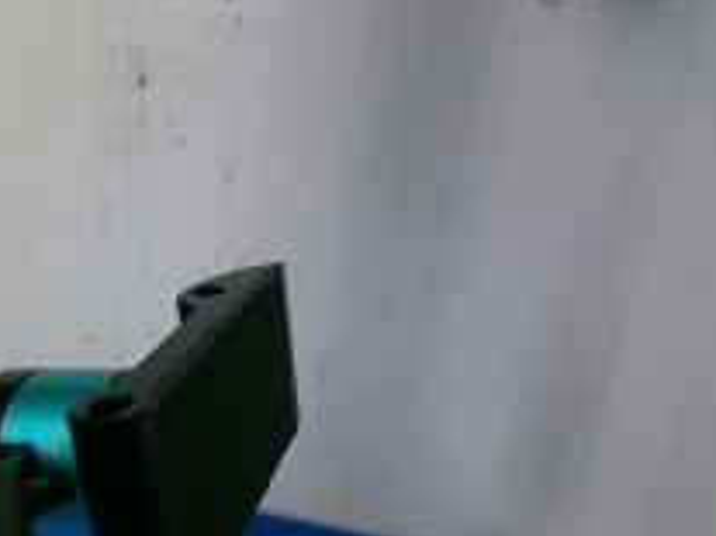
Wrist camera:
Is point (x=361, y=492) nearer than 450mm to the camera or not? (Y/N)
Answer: Y
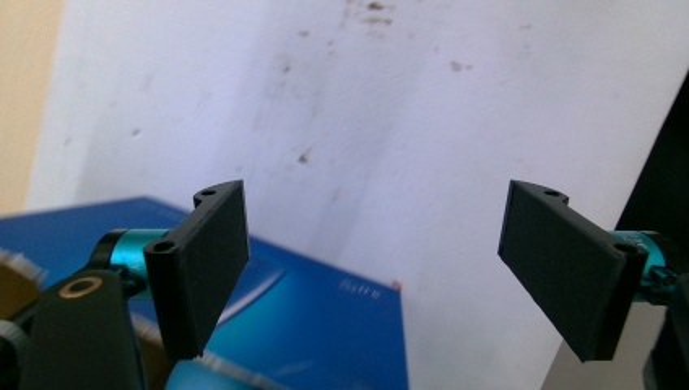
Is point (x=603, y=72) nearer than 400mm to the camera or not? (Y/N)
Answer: Y
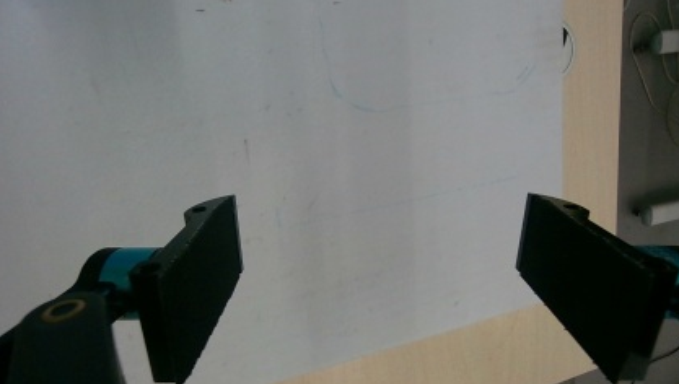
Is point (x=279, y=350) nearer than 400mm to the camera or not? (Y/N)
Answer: Y
